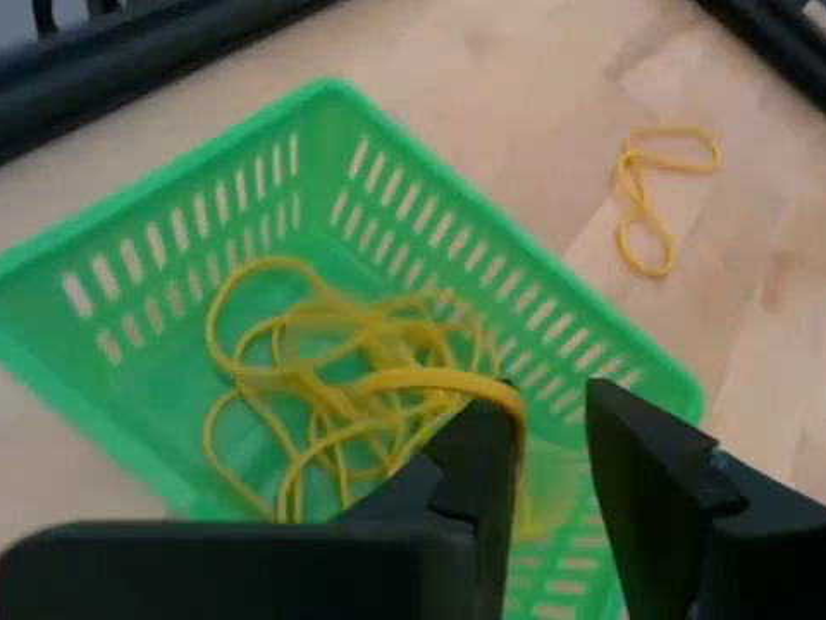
Prompt: How far to go forward till I'm level with the green basket located at (123, 283)? Roughly is fine.
Response: 3cm.

Prompt: Operator check: the green basket located at (123, 283) left or right of TCP?
Response: Left.

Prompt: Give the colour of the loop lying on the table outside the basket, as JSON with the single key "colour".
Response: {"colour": "yellow"}

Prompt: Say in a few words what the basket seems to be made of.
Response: Molded plastic

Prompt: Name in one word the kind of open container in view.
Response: Basket

